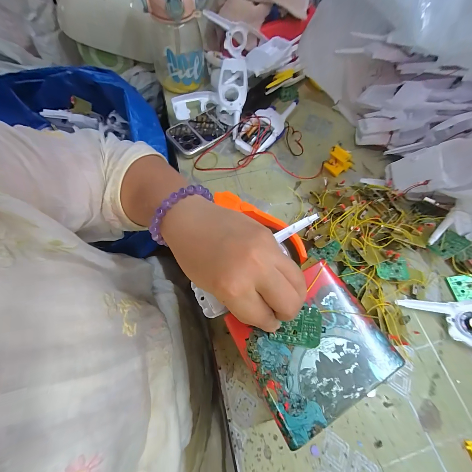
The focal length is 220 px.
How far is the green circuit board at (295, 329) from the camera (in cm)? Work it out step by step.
Edges: (268, 335), (321, 335)
Actual size ≈ 4.5 cm
Apparent size = 321 − 268 = 53 px
Distance from the camera = focal length × actual size / apparent size = 220 × 4.5 / 53 = 18.7 cm
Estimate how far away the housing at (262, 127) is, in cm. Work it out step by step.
Edges: (236, 148), (297, 100)
Actual size ≈ 15.4 cm
Apparent size = √((297 − 236)² + (148 − 100)²) = 78 px
Distance from the camera = focal length × actual size / apparent size = 220 × 15.4 / 78 = 43.4 cm
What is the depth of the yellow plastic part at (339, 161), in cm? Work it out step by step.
Edges: (346, 150), (330, 174)
Actual size ≈ 5.0 cm
Apparent size = √((346 − 330)² + (174 − 150)²) = 29 px
Distance from the camera = focal length × actual size / apparent size = 220 × 5.0 / 29 = 37.9 cm
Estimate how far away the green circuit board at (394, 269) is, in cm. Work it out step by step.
Edges: (375, 268), (408, 268)
Actual size ≈ 4.5 cm
Apparent size = 408 − 375 = 33 px
Distance from the camera = focal length × actual size / apparent size = 220 × 4.5 / 33 = 30.0 cm
